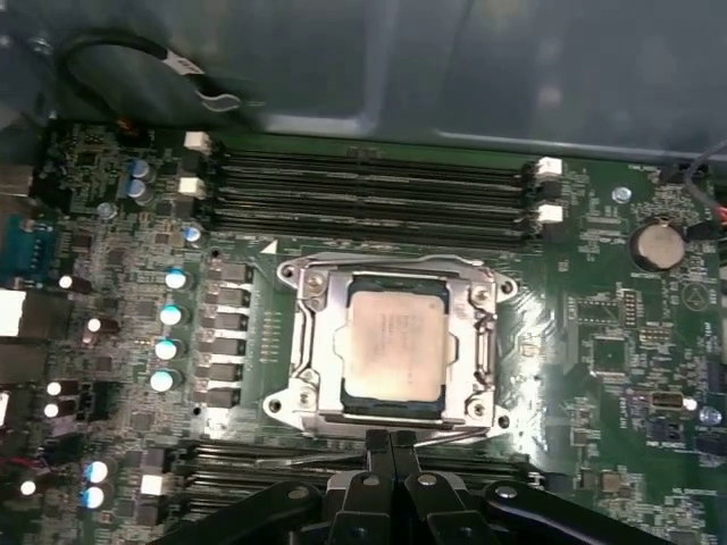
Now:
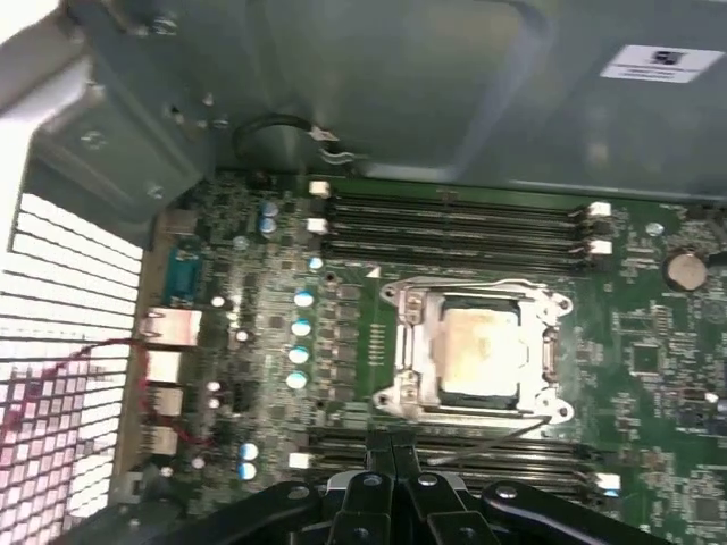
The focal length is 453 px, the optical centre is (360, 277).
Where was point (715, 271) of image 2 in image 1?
[695, 247]
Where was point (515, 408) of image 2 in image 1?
[440, 417]
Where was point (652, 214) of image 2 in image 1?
[619, 176]
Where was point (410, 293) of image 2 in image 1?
[311, 272]
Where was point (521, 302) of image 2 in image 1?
[451, 284]
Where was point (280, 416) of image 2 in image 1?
[145, 426]
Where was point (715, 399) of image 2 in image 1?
[694, 405]
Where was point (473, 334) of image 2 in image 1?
[388, 323]
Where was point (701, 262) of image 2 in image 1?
[678, 235]
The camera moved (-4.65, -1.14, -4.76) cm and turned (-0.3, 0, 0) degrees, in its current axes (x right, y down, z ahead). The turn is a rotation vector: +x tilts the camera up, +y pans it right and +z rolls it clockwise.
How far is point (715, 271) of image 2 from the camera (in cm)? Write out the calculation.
Match in image 1: (695, 247)
Lens distortion: small
With the camera's turn undone = (695, 247) rotated by (0.3, 0, 0) degrees = (695, 245)
Parallax in y = 245 − 271 = -26 px
Pixels from centre = 245 − 277 = -32 px
Depth = (focal length × move down − pixels from centre × move ahead) / parallax = (453 × (-1.14) − (-32) × (-4.76)) / (-26) = (-516.42 − 152.32) / (-26) = -668.74 / (-26) = 25.7 cm
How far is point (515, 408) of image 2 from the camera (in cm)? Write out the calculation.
Match in image 1: (440, 417)
Lens distortion: small
With the camera's turn undone = (440, 417) rotated by (0.3, 0, 0) degrees = (440, 414)
Parallax in x = 440 − 515 = -75 px
Pixels from centre = 440 − 360 = 80 px
Depth = (focal length × move right − pixels from centre × move ahead) / parallax = (453 × (-4.65) − 80 × (-4.76)) / (-75) = (-2106.45 − (-380.8)) / (-75) = -1725.65 / (-75) = 23.0 cm
